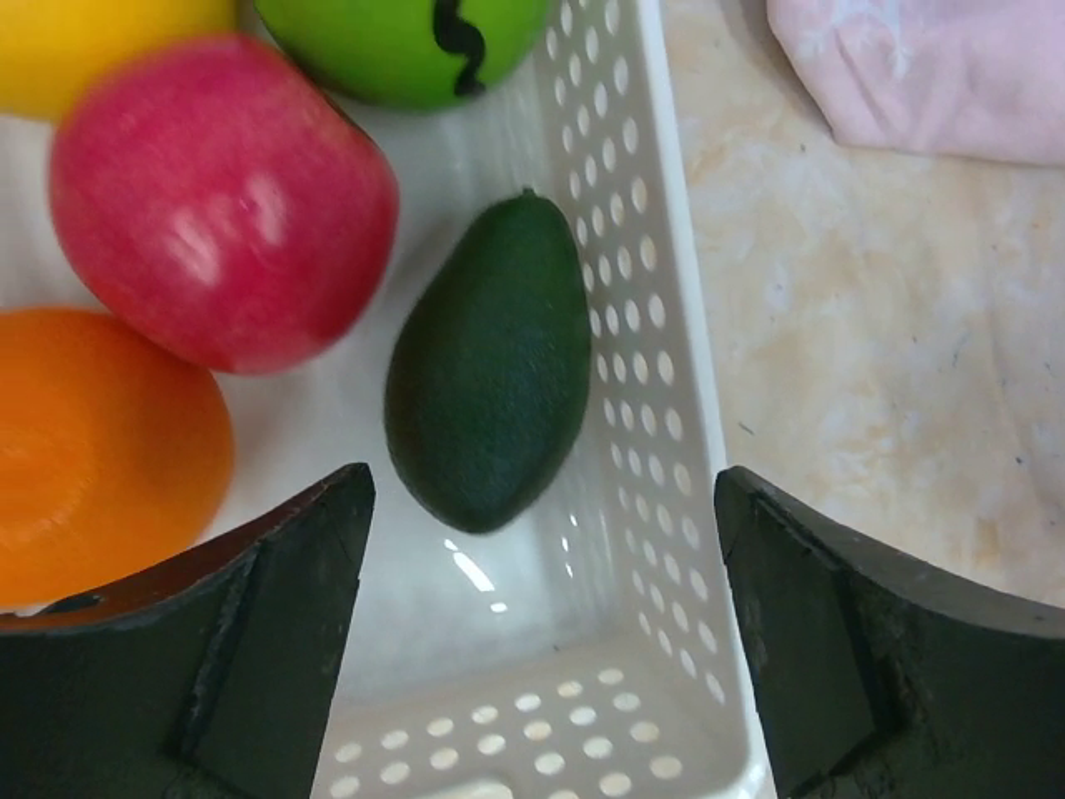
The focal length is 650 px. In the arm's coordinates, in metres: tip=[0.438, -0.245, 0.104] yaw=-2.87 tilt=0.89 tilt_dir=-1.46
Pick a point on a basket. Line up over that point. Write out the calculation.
Basket: at (549, 658)
Going straight down, the gripper lands at: (523, 469)
Offset right in the picture ≈ 0.017 m
Offset up in the picture ≈ -0.073 m
Picture right, in the arm's axes = (cos(yaw), sin(yaw)) = (cos(-2.87), sin(-2.87)) = (-0.963, -0.268)
Picture up, in the arm's axes = (-sin(yaw), cos(yaw)) = (0.268, -0.963)
Move = offset right × picture right + offset up × picture up = 0.017 × (-0.963, -0.268) + (-0.073) × (0.268, -0.963) = (-0.036, 0.066) m
New position = tip + move = (0.438, -0.245) + (-0.036, 0.066) = (0.402, -0.179) m
Length of the move = √((-0.036)² + 0.066²) = 0.075 m
Lined up to begin with (within 0.02 m)? 0.075 ≥ 0.02, so no
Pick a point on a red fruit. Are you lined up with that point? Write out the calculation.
Red fruit: at (223, 208)
Going straight down, the gripper lands at: (523, 469)
Offset right in the picture ≈ -0.070 m
Offset up in the picture ≈ 0.061 m
Picture right, in the arm's axes = (cos(yaw), sin(yaw)) = (cos(-2.87), sin(-2.87)) = (-0.963, -0.268)
Picture up, in the arm's axes = (-sin(yaw), cos(yaw)) = (0.268, -0.963)
Move = offset right × picture right + offset up × picture up = -0.070 × (-0.963, -0.268) + 0.061 × (0.268, -0.963) = (0.084, -0.040) m
New position = tip + move = (0.438, -0.245) + (0.084, -0.040) = (0.522, -0.285) m
Length of the move = √(0.084² + (-0.040)²) = 0.093 m
Lined up (within 0.02 m)? 0.093 ≥ 0.02, so no
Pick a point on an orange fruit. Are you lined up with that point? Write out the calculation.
Orange fruit: at (117, 431)
Going straight down, the gripper lands at: (523, 469)
Offset right in the picture ≈ -0.096 m
Offset up in the picture ≈ 0.013 m
Picture right, in the arm's axes = (cos(yaw), sin(yaw)) = (cos(-2.87), sin(-2.87)) = (-0.963, -0.268)
Picture up, in the arm's axes = (-sin(yaw), cos(yaw)) = (0.268, -0.963)
Move = offset right × picture right + offset up × picture up = -0.096 × (-0.963, -0.268) + 0.013 × (0.268, -0.963) = (0.096, 0.013) m
New position = tip + move = (0.438, -0.245) + (0.096, 0.013) = (0.534, -0.232) m
Length of the move = √(0.096² + 0.013²) = 0.097 m
Lined up (within 0.02 m)? 0.097 ≥ 0.02, so no
